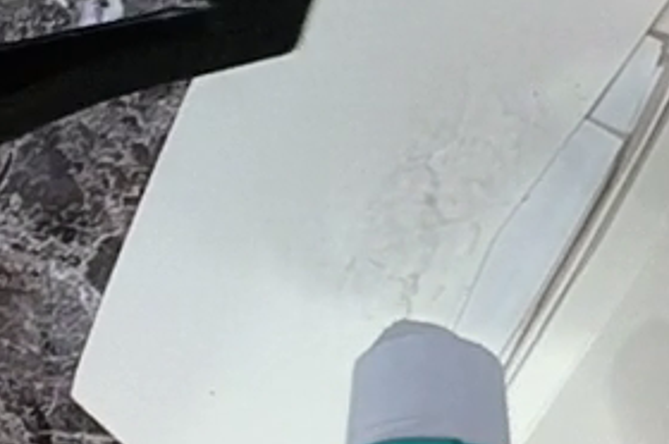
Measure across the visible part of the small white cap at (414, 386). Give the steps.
Real size ≈ 1.9 cm
Edges: (353, 386), (506, 388)
Size in pixels = sqrt((506 - 353)^2 + (388 - 386)^2) = 153 px
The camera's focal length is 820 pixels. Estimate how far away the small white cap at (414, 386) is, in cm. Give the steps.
Distance = focal length * real size / size in pixels = 820 * 1.9 / 153 = 10.2 cm
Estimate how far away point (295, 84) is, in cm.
18.3
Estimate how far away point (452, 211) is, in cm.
17.1
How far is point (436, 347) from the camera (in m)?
0.101
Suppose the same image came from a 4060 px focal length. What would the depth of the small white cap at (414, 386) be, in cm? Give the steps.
Distance = focal length * real size / size in pixels = 4060 * 1.9 / 153 = 50.4 cm
